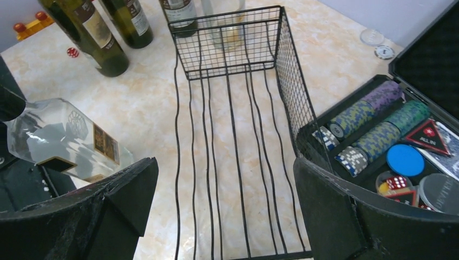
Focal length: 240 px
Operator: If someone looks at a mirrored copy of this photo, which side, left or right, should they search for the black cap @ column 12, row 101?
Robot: Right
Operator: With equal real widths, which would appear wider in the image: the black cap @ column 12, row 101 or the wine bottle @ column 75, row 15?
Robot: The black cap
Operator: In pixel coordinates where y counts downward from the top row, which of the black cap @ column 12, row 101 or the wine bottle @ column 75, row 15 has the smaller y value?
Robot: The wine bottle
